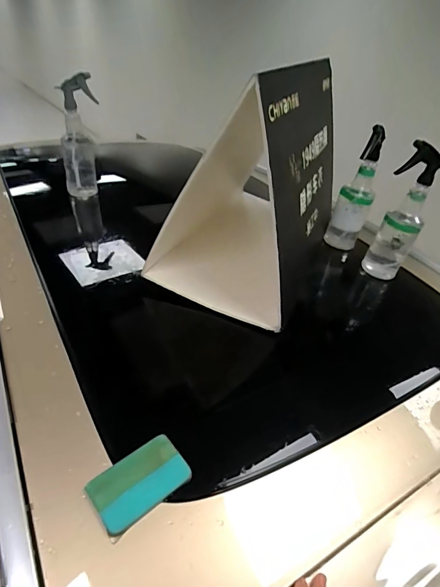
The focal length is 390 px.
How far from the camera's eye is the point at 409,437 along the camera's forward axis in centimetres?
62.0

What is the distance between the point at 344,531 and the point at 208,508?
178mm

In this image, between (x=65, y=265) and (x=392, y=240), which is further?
(x=65, y=265)

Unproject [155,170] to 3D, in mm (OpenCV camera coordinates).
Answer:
(-309, -589, 1861)

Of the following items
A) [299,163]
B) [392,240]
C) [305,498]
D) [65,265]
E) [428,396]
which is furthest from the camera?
[65,265]

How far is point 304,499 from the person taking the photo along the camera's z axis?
0.518 metres

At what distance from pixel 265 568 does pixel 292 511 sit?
0.077 m

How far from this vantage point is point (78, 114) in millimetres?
1042

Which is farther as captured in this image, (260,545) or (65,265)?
(65,265)

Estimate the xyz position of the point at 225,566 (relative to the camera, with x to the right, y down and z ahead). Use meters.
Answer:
(0.007, 0.319, 0.452)

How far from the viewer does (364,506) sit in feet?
1.721

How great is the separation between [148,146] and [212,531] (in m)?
1.525

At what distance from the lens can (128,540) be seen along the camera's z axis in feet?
1.495

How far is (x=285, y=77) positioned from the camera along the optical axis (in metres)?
0.631

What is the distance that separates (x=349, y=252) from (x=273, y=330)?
0.511m

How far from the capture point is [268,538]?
0.479 m

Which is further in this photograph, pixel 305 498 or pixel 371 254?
pixel 371 254

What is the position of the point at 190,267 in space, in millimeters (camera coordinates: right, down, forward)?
(-65, -58, 857)

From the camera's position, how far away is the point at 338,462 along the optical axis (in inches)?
22.13

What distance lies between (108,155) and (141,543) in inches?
59.39

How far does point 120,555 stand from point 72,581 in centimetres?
5.4

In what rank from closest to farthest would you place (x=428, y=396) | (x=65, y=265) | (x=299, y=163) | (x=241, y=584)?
(x=241, y=584) < (x=428, y=396) < (x=299, y=163) < (x=65, y=265)

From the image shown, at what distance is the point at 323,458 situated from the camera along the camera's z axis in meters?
0.560
